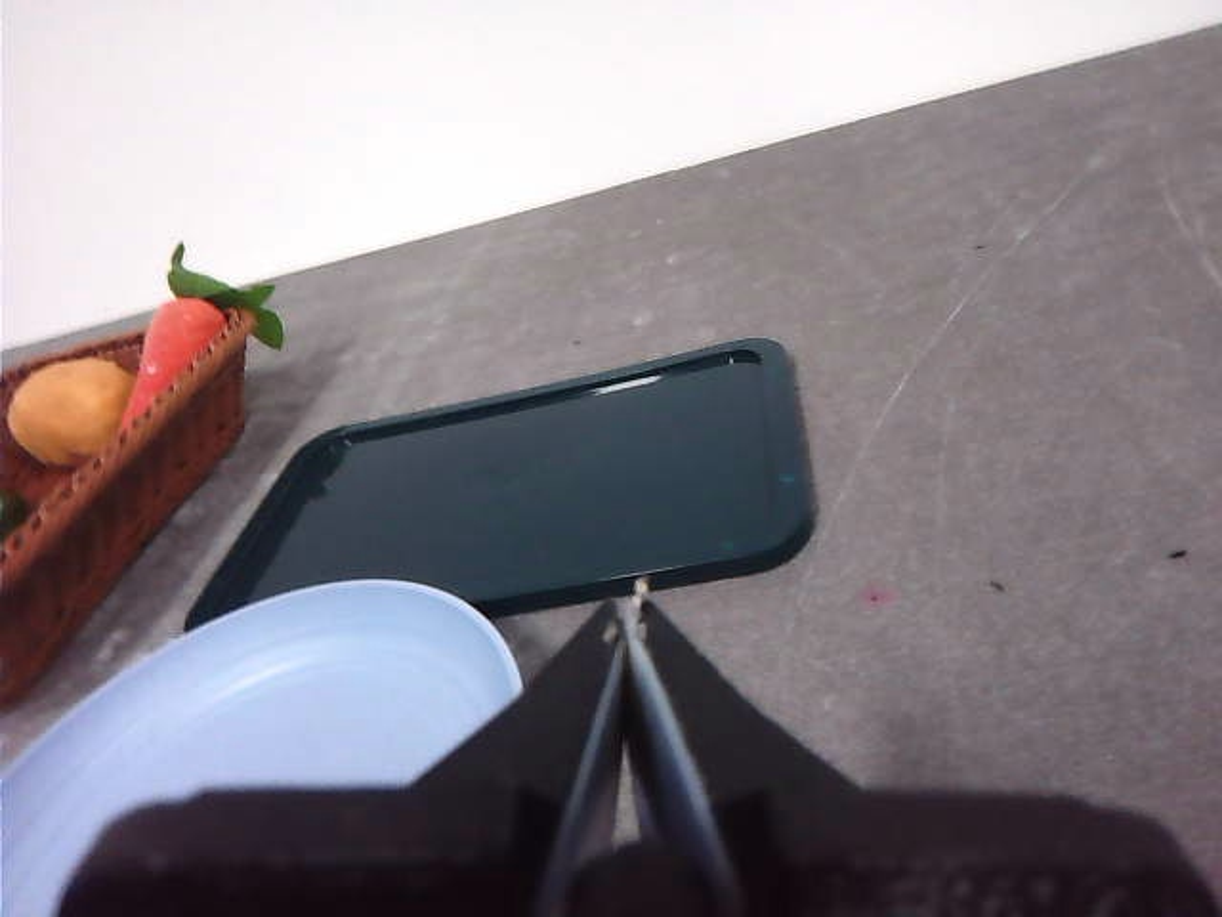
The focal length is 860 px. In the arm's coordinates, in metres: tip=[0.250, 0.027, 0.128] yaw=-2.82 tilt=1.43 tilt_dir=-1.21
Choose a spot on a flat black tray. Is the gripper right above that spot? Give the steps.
Flat black tray: at (545, 480)
Spot straight below the gripper: below the picture
Error right in the picture ~ -0.063 m
Error up in the picture ~ 0.229 m
Picture right, in the arm's axes = (cos(yaw), sin(yaw)) = (cos(-2.82), sin(-2.82)) = (-0.949, -0.316)
Picture up, in the arm's axes = (-sin(yaw), cos(yaw)) = (0.316, -0.949)
Move = error right * picture right + error up * picture up = -0.063 * (-0.949, -0.316) + 0.229 * (0.316, -0.949) = (0.132, -0.197) m
Goal = tip + move = (0.250, 0.027) + (0.132, -0.197) = (0.382, -0.170) m
Distance to move = sqrt(0.132**2 + (-0.197)**2) = 0.237 m
Lined up (within 0.02 m)? 0.237 >= 0.02, so no
